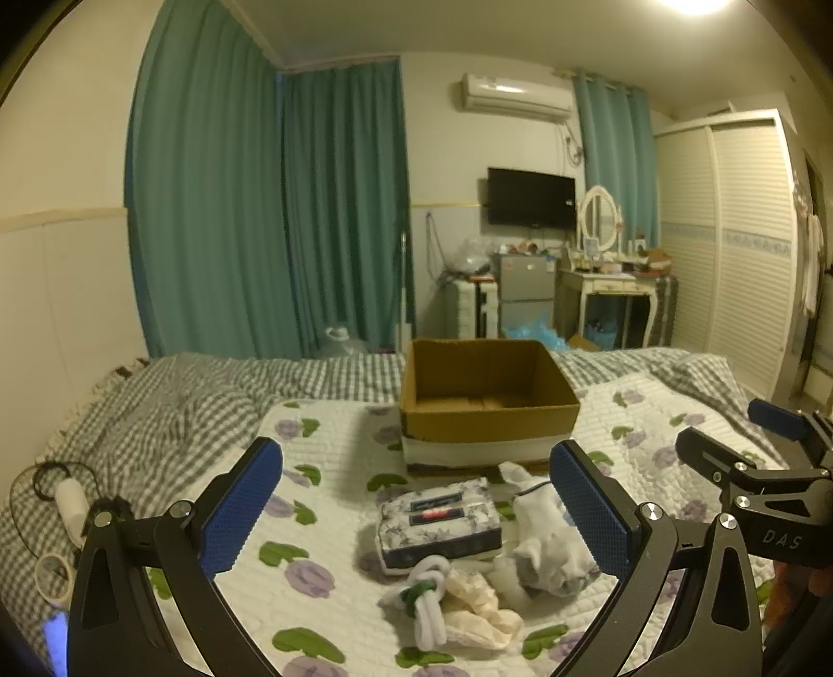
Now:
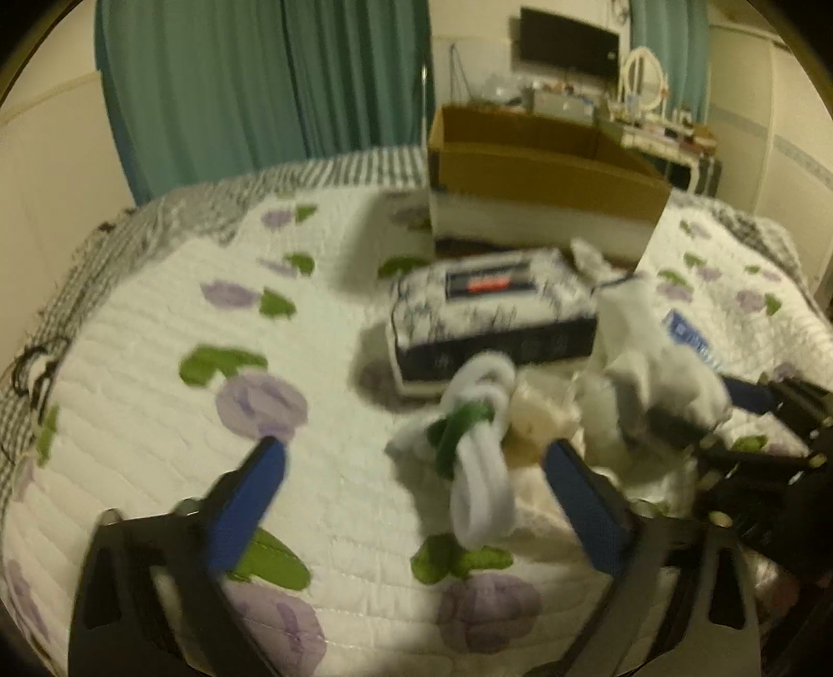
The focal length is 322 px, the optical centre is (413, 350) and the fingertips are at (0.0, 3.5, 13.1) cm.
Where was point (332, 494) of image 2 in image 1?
[351, 623]
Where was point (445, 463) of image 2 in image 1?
[410, 610]
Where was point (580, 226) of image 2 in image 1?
[509, 448]
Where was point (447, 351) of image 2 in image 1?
[410, 552]
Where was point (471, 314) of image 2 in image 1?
[423, 534]
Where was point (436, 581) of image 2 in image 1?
[409, 667]
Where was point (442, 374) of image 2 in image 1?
[408, 564]
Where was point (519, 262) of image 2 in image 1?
[457, 494]
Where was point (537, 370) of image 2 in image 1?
[462, 561]
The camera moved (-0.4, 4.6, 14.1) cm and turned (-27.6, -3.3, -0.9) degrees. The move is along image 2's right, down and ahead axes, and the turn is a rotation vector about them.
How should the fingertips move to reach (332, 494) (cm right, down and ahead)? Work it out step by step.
In image 1: (351, 623)
Lens distortion: too large to triangulate
Estimated depth ≈ 12.4 cm
Right of the camera ≈ -3.5 cm
Down from the camera ≈ 6.2 cm
Offset = (right, down, depth) - fingertips = (-3.5, 6.2, 12.4) - (0.0, 3.5, 13.1) = (-3.5, 2.7, -0.7) cm
Is that point where the fingertips would close? no
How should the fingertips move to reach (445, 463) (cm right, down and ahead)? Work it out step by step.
In image 1: (410, 610)
Lens distortion: too large to triangulate
Estimated depth ≈ 13.4 cm
Right of the camera ≈ 1.4 cm
Down from the camera ≈ 5.0 cm
Offset = (right, down, depth) - fingertips = (1.4, 5.0, 13.4) - (0.0, 3.5, 13.1) = (1.4, 1.5, 0.3) cm
Is that point where the fingertips would close? maybe
